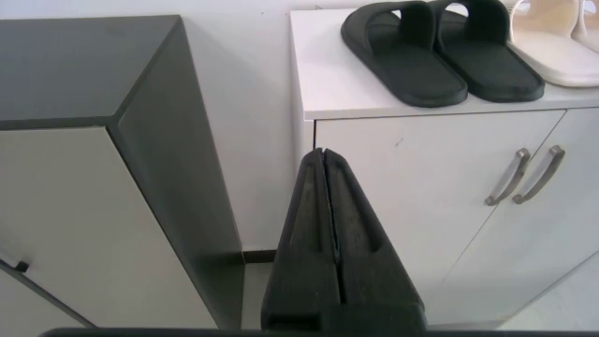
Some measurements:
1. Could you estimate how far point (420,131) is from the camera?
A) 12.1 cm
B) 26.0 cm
B) 26.0 cm
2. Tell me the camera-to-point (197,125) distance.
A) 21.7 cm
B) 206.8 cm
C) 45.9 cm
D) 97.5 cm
C) 45.9 cm
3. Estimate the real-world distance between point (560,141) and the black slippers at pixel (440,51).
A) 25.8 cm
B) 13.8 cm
B) 13.8 cm
